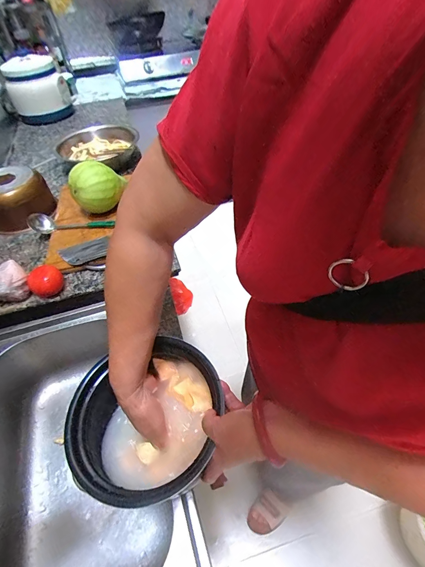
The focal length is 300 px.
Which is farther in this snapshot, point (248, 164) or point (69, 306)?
point (69, 306)

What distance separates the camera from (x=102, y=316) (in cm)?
63.9

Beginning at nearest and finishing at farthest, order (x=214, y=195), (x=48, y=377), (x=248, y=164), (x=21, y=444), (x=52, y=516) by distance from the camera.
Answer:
(x=248, y=164)
(x=214, y=195)
(x=52, y=516)
(x=21, y=444)
(x=48, y=377)

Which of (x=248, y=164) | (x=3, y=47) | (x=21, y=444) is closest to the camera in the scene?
(x=248, y=164)

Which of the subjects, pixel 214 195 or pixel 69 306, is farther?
pixel 69 306

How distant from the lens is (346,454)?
265mm

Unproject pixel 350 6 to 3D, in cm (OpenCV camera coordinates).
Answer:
(7.1, -14.2, 16.3)

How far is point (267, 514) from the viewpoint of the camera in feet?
3.069

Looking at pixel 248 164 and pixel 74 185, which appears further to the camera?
pixel 74 185

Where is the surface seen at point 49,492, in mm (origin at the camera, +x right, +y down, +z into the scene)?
(-321, 412, 557)

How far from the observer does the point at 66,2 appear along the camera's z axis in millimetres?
1670

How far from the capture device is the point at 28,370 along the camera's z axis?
64.1 cm

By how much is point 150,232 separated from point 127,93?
168.2 centimetres

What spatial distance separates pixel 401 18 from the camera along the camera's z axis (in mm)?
148

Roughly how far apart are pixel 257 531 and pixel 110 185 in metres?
1.134

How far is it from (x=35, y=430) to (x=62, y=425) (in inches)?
2.10

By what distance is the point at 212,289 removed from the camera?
4.931 ft

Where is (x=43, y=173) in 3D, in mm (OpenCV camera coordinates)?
(-587, -377, 1044)

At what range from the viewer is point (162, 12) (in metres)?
1.736

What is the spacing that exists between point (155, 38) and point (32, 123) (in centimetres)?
87.2

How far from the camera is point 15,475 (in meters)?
0.565

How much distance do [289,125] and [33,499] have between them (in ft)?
2.417

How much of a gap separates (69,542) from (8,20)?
90.54 inches
